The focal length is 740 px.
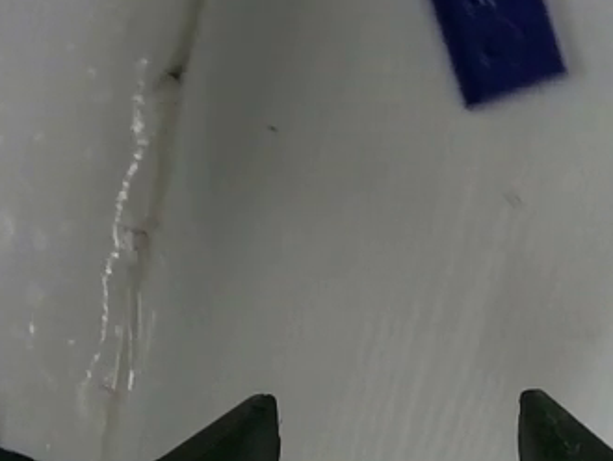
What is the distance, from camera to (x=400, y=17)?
0.234 metres

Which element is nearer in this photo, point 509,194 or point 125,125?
point 509,194

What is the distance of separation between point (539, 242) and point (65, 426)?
18.5cm

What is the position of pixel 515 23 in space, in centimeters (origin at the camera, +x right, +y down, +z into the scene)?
(6.3, -6.2, 22.1)

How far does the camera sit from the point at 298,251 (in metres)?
0.250

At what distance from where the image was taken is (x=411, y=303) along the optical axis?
9.45 inches

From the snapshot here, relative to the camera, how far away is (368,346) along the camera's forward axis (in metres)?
0.246

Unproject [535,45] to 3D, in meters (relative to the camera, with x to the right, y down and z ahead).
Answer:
(0.069, -0.056, 0.221)

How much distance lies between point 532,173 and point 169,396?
14.8 cm

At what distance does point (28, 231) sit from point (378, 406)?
13.7cm

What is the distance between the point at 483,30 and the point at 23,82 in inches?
6.13

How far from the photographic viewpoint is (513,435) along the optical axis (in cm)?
23.3

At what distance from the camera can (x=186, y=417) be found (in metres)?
0.267

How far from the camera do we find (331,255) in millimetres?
247

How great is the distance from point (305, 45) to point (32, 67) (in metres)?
0.095

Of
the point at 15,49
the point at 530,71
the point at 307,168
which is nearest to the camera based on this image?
the point at 530,71

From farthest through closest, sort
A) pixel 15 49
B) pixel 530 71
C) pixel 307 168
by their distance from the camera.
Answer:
pixel 15 49 → pixel 307 168 → pixel 530 71

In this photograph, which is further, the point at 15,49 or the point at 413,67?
the point at 15,49

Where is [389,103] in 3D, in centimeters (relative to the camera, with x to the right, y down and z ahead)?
(2.7, -4.0, 23.7)

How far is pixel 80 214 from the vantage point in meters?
0.270

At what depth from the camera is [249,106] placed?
0.824ft

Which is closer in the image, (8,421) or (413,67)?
(413,67)

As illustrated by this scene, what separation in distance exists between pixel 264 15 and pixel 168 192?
6.6cm
